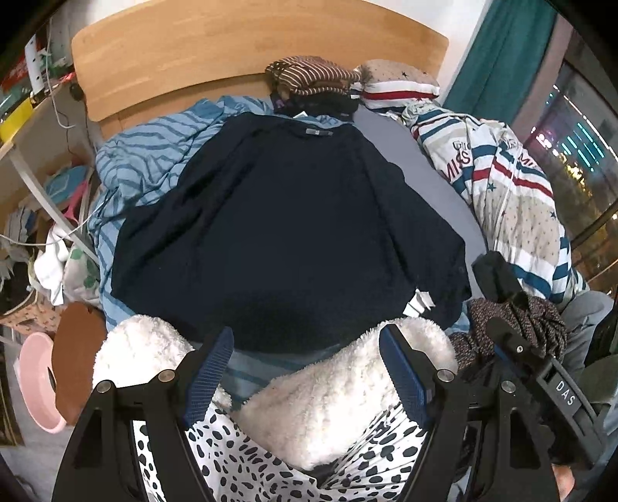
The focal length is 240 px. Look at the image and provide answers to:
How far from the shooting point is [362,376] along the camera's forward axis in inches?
10.76

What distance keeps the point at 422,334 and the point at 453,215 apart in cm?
47.8

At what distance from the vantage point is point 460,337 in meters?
0.416

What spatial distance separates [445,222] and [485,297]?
0.766ft

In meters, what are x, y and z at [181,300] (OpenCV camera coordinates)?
(-0.213, 0.062, 0.361)

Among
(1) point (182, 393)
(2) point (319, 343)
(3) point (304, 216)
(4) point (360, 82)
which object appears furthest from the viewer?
(4) point (360, 82)

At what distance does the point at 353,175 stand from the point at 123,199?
0.529 m

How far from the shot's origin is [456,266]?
49.2 cm

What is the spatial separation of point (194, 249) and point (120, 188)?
22.7cm

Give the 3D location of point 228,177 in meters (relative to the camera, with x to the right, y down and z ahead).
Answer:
(-0.167, -0.186, 0.467)

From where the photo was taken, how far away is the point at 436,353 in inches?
10.71

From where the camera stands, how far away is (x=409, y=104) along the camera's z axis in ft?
2.369

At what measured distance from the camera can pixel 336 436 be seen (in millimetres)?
246

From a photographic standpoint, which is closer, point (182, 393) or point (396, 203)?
point (182, 393)

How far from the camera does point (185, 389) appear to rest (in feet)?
0.214

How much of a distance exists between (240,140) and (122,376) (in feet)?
1.697

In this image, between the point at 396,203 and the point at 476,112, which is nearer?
the point at 396,203

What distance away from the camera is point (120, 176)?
1.200 feet

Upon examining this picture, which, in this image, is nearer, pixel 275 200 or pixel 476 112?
pixel 275 200

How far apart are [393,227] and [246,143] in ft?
1.279

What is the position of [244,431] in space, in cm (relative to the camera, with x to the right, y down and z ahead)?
(-8.5, 22.7, 25.7)

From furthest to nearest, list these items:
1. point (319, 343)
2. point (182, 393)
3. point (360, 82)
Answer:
point (360, 82), point (319, 343), point (182, 393)

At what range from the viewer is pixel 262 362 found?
13.81 inches
